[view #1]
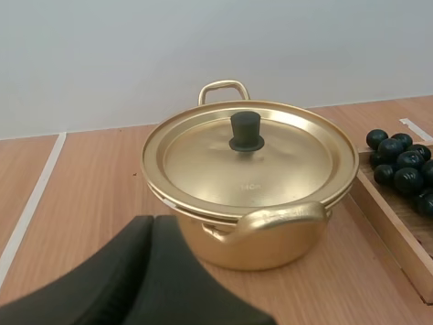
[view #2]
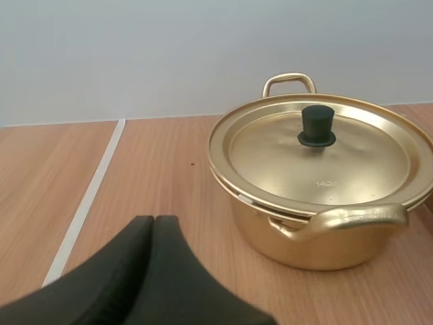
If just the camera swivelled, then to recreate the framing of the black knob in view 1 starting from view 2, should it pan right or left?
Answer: Right.
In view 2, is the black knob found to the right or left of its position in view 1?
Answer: Right.
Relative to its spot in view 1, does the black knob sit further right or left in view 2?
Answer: Right.
